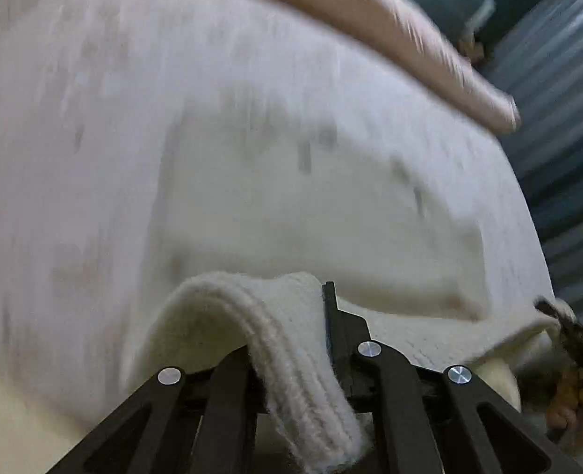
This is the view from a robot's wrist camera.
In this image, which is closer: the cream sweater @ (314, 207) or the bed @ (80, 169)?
bed

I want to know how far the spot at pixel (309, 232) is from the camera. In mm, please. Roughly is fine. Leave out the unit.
333

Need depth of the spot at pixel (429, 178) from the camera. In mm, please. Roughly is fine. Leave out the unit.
542

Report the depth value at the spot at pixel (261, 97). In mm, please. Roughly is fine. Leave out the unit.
390

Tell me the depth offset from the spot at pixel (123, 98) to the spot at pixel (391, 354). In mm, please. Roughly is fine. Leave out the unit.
-197

